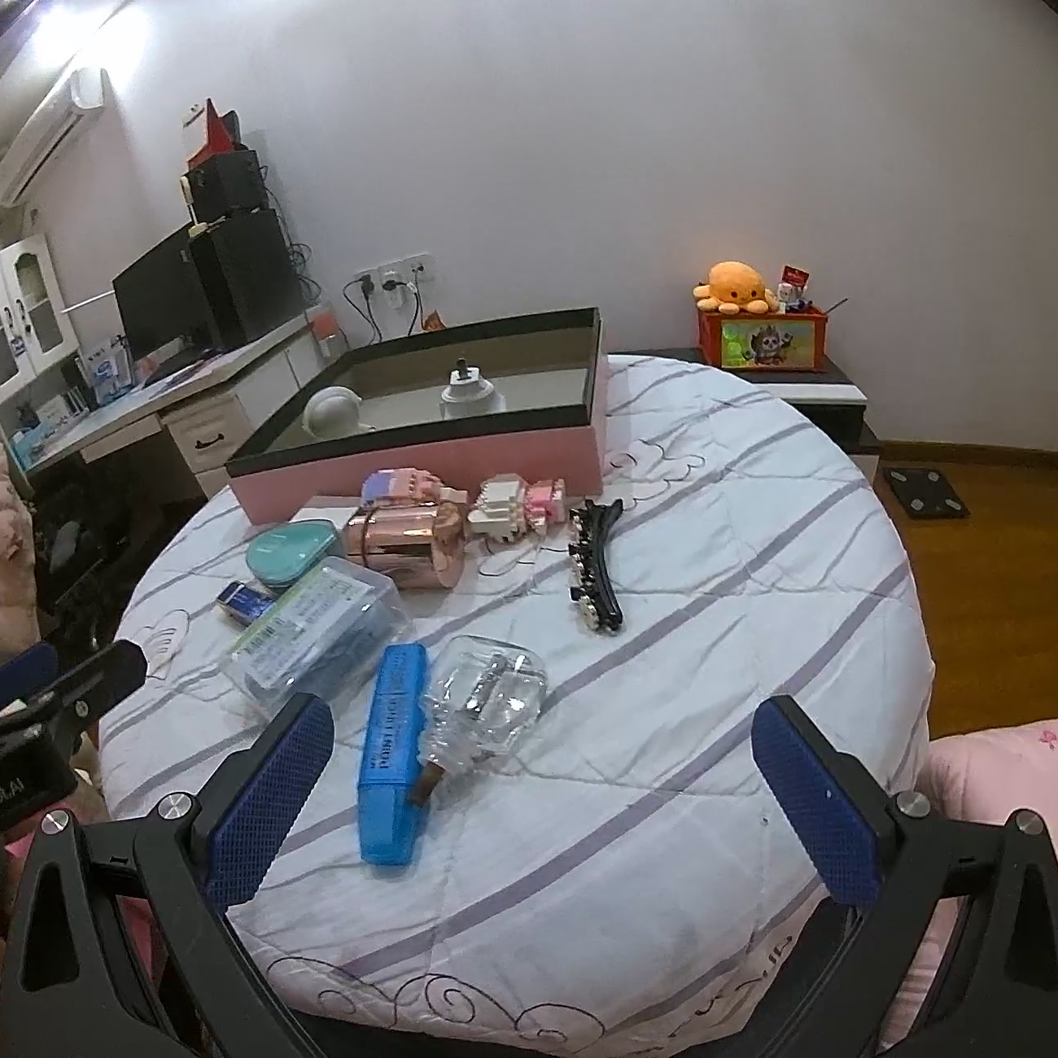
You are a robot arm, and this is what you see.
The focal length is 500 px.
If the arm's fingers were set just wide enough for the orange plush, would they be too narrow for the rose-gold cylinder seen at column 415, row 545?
No.
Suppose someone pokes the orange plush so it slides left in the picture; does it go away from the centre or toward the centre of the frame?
Toward the centre.
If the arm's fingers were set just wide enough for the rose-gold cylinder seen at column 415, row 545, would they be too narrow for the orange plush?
Yes.
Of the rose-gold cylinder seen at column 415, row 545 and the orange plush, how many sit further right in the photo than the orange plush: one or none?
None.
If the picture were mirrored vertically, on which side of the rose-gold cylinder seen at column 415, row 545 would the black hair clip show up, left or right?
Right.
